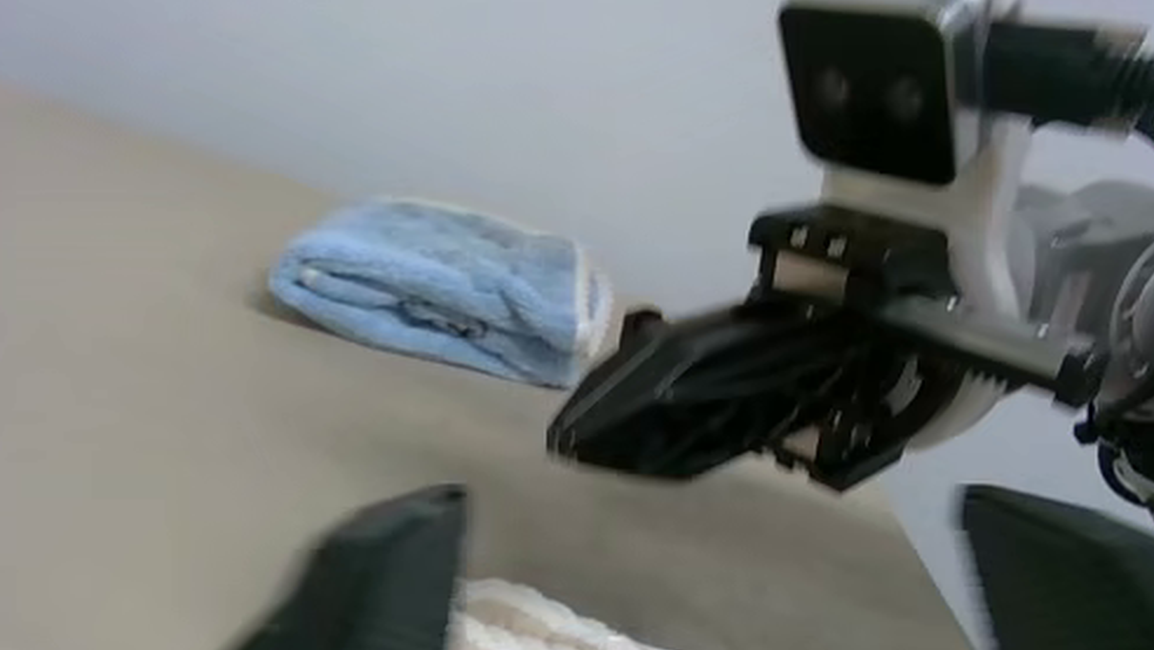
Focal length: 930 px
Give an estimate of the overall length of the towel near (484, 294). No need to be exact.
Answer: 6 inches
